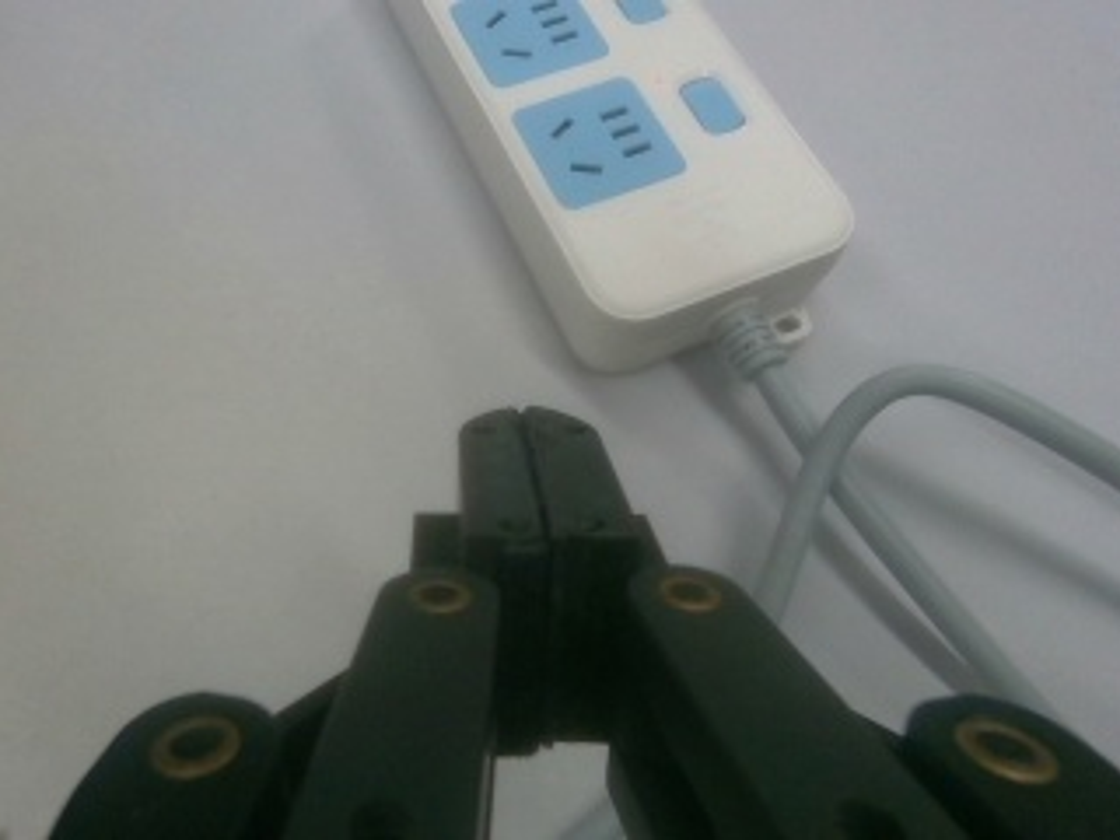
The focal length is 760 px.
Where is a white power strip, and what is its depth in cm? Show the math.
Pixel: (663, 190)
Opposite edges: (499, 204), (746, 72)
Span in pixels = √((746 - 499)² + (204 - 72)²) = 280 px
Physical span ≈ 7.3 cm
Distance from the camera = focal length × physical span / span in pixels = 760 × 7.3 / 280 = 19.8 cm
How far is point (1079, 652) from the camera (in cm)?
17.1
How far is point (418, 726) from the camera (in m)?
0.056
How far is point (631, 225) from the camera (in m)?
0.180
